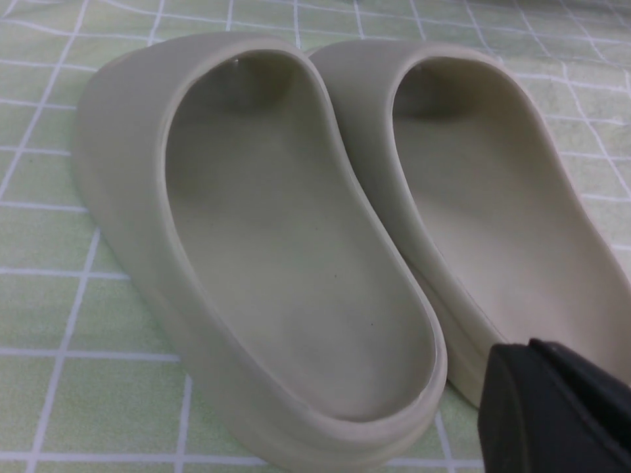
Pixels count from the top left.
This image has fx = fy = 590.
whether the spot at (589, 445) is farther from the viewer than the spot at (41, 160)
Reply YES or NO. NO
